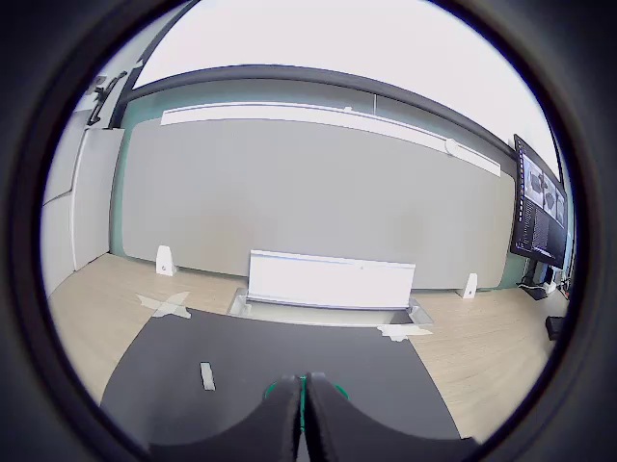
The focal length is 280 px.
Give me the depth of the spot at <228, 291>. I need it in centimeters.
47.1 cm from the camera.
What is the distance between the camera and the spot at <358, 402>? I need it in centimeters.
Roughly 23.2 cm from the viewpoint.
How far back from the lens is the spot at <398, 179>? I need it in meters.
Maybe 0.475 m.
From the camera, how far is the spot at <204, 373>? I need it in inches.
It's about 9.2 in away.
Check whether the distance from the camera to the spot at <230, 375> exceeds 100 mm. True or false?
True.
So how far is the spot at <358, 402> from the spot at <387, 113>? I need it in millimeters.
About 515 mm apart.
